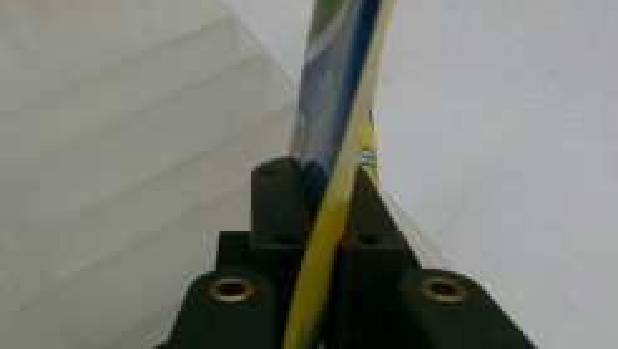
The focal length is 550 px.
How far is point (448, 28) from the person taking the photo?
32.8cm

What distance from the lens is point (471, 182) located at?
0.28 metres

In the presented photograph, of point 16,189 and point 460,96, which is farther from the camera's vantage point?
point 460,96

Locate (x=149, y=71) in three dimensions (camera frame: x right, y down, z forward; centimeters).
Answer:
(-6.6, -4.2, 21.7)

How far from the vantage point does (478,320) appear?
68 millimetres

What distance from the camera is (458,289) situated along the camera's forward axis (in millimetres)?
75

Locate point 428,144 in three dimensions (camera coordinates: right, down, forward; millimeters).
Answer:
(60, -15, 285)

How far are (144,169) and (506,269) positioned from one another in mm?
166

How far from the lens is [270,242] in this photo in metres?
0.08

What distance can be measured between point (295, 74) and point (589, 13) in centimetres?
18.8

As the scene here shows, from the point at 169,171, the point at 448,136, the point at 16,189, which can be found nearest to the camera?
the point at 16,189

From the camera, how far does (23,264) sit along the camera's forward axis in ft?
0.61

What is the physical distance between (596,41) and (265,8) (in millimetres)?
195

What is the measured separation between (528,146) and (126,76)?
0.663ft

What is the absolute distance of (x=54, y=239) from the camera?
193mm

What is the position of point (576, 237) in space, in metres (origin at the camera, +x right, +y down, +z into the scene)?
(0.123, 0.029, 0.268)

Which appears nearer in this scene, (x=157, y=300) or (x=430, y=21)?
(x=157, y=300)

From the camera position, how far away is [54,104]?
20.3 centimetres

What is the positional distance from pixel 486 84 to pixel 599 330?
135 mm

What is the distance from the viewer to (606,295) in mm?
255

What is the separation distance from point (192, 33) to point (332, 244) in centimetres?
16.8

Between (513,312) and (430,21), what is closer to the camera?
(513,312)

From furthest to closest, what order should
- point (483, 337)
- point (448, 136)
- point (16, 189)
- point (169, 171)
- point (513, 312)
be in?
point (448, 136) > point (513, 312) > point (169, 171) > point (16, 189) > point (483, 337)
